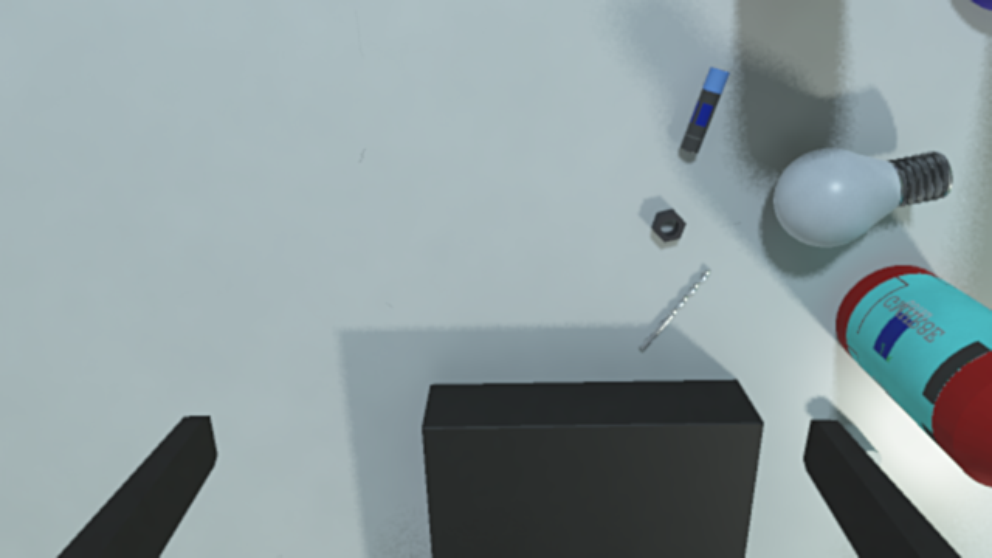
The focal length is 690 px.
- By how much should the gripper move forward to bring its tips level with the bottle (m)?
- 0.196 m
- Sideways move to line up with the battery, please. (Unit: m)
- right 0.102 m
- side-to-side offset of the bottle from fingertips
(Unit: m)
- right 0.202 m
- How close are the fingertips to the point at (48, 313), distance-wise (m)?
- 0.409 m
